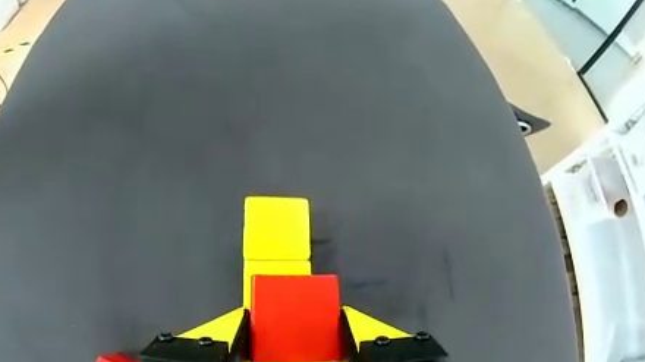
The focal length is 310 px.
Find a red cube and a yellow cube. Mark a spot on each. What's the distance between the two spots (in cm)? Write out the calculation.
Red cube: pixel (293, 308), depth: about 11.0 cm
Yellow cube: pixel (274, 220), depth: about 14.0 cm
Gap in the image plane: about 3.2 cm
Depth gap = 14.0 - 11.0 = 3.0 cm
Distance = sqrt(gap in the image plane^2 + depth gap^2) = sqrt(3.2^2 + 3.0^2) = 4.4 cm
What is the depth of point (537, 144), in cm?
148.6
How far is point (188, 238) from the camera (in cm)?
21.8
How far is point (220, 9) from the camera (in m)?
0.342
